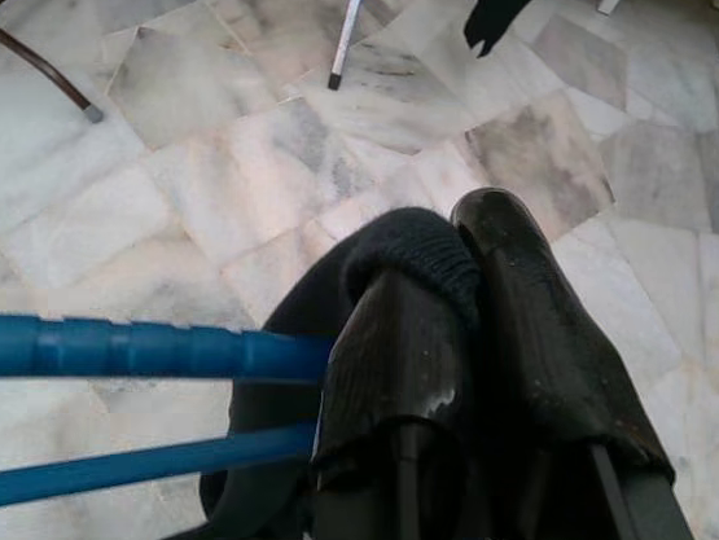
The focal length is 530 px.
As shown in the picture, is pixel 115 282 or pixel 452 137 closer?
pixel 115 282

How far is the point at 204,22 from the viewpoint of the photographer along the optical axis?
1.115 m

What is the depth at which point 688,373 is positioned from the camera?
942 mm

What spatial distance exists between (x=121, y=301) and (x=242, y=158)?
1.099 feet

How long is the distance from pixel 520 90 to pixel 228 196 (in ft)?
2.391

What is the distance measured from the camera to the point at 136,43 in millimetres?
1054

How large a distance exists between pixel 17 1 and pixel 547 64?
45.91 inches

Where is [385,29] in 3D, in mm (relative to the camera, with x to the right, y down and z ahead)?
(62, -568, 1217)

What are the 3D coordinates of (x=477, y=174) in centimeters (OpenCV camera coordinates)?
(24.4, -19.7, 106.1)

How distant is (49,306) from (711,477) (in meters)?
1.112

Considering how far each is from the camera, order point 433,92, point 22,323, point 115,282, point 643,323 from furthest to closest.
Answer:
point 433,92, point 643,323, point 115,282, point 22,323

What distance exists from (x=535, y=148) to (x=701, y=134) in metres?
0.496

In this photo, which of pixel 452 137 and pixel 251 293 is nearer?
pixel 251 293

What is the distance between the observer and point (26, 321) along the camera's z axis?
118 mm

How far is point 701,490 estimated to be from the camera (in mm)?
852

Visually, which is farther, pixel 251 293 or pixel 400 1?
pixel 400 1

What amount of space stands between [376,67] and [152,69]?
18.22 inches

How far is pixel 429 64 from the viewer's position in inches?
46.78

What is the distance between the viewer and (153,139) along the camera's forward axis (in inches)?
37.93

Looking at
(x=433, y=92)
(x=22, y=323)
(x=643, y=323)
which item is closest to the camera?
(x=22, y=323)

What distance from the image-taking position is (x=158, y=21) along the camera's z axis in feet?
3.583

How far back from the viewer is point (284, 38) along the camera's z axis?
1.138 metres

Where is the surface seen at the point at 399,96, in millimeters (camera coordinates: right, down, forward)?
(88, -376, 1122)
